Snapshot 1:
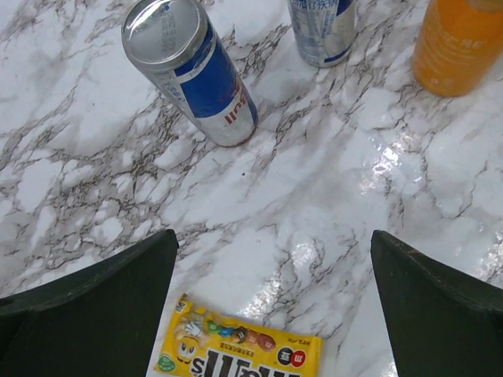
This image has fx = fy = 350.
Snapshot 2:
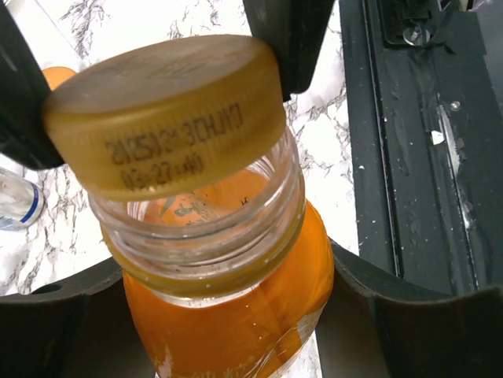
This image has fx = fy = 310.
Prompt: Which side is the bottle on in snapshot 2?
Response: Left.

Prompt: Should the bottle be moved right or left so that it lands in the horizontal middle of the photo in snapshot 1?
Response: Left.

